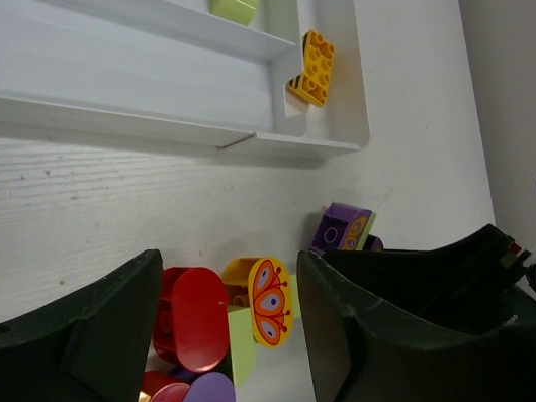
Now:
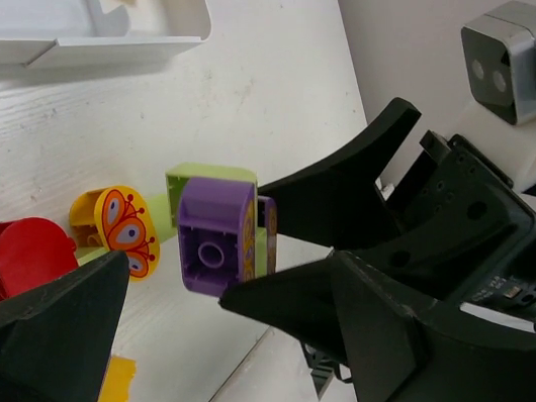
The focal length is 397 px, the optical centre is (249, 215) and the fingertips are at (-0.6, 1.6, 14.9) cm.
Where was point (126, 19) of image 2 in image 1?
[305, 124]
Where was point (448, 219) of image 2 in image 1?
out of view
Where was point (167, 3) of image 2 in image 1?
[332, 115]
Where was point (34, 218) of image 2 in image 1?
[206, 269]
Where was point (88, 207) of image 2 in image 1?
[240, 270]
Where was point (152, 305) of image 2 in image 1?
[271, 377]
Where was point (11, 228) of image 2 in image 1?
[188, 273]
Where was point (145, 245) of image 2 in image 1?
[281, 316]
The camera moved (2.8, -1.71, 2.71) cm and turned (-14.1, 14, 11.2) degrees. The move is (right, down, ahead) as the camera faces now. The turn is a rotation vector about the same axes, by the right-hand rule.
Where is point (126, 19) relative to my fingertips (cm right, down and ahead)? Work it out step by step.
Same point in image 1: (305, 124)
Lens distortion: small
With the camera's turn undone = (305, 124) rotated by (14.1, -14, -11.2) degrees = (177, 12)
Shift in x = 177 - 126 = 51 px
Pixels from centre = 177 - 249 = -72 px
Depth = (focal length × move right - pixels from centre × move ahead) / shift = (397 × 2.8 - (-72) × 2.71) / 51 = (1111.6 - (-195.12)) / 51 = 1306.72 / 51 = 25.6 cm
Right of the camera ≈ -8.0 cm
Down from the camera ≈ -12.9 cm
From the fingertips = (right, down, depth) - fingertips = (-8.0, -12.9, 25.6) - (-0.6, 1.6, 14.9) = (-7.4, -14.5, 10.7) cm
If I closed now, would that point be between the fingertips? no
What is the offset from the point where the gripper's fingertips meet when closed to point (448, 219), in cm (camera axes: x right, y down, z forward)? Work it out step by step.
Same point in image 1: out of view, so can't triangulate
Depth by eye ≈ 15.3 cm
Right of the camera = (x - centre x) × depth / focal length = (448 - 249) × 15.3 / 397 = 7.7 cm
Down from the camera = (y - centre y) × depth / focal length = (219 - 215) × 15.3 / 397 = 0.2 cm
From the fingertips = (right, down, depth) - fingertips = (7.7, 0.2, 15.3) - (-0.6, 1.6, 14.9) = (8.3, -1.4, 0.4) cm
If I closed now, would that point be between the fingertips? no
